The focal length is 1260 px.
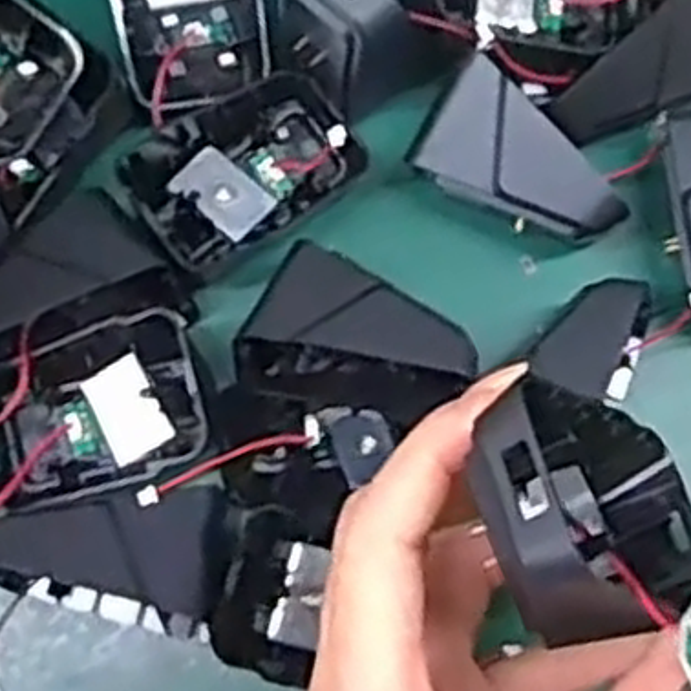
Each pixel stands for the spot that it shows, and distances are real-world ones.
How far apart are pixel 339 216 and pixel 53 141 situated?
95 millimetres

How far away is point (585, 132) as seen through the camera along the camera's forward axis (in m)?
0.377

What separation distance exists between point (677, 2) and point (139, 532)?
218 mm

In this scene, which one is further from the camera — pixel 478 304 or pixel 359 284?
pixel 478 304

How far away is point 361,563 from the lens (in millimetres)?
240

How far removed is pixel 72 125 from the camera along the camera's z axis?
382mm

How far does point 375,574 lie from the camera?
238mm

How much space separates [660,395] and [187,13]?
0.192 meters

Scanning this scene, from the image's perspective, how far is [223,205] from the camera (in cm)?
38.1

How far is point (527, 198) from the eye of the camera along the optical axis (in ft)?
1.193

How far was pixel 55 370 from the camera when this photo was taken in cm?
37.6

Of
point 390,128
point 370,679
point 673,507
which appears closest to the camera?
point 370,679

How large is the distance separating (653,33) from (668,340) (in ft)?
0.310

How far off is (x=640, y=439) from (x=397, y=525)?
0.062m

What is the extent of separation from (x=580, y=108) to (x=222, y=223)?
11.3 cm

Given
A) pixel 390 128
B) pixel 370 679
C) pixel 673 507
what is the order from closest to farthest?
pixel 370 679 < pixel 673 507 < pixel 390 128

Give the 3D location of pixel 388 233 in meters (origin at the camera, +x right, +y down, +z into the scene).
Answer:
(0.014, -0.037, 0.420)

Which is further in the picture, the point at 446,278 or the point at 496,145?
the point at 446,278

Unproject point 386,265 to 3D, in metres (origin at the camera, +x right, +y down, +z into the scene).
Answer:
(0.014, -0.027, 0.421)

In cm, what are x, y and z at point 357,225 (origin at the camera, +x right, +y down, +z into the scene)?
(0.4, -4.0, 41.9)

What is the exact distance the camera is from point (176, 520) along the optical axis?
13.90 inches

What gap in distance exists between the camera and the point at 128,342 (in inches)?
14.69
